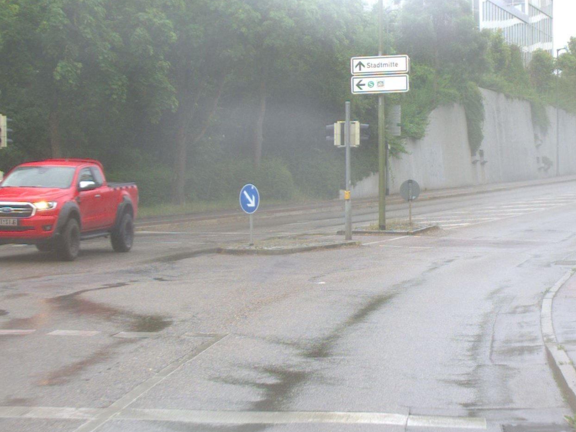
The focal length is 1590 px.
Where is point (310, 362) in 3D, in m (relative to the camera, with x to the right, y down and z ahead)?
(0.22, 1.37, 14.92)

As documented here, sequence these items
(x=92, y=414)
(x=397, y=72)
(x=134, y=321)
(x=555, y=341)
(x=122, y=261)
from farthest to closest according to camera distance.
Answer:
(x=397, y=72)
(x=122, y=261)
(x=134, y=321)
(x=555, y=341)
(x=92, y=414)

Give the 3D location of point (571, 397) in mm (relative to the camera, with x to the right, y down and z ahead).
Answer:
(2171, 1377, 12087)

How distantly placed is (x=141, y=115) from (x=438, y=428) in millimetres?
38058

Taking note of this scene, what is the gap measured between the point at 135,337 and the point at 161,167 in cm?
3943

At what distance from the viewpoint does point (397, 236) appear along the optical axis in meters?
40.6

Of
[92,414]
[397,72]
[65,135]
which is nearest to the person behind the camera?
[92,414]

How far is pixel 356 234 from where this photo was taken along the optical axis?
41.0 meters

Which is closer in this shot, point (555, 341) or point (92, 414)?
point (92, 414)

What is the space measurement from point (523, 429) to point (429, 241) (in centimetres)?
2830

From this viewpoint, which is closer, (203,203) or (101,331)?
(101,331)

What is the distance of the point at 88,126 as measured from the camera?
1966 inches

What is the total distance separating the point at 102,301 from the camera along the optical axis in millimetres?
21971

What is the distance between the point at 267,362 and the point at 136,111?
111 feet

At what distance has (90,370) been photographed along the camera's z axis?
14071 millimetres

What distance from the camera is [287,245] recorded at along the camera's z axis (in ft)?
112

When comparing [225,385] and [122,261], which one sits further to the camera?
[122,261]

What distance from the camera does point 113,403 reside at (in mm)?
11832

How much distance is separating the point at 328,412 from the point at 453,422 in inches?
36.0

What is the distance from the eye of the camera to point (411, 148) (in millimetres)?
73251

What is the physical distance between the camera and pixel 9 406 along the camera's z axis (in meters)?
11.6

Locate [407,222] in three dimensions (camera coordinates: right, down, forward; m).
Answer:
(3.29, 0.16, 43.75)

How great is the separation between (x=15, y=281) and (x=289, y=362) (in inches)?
469
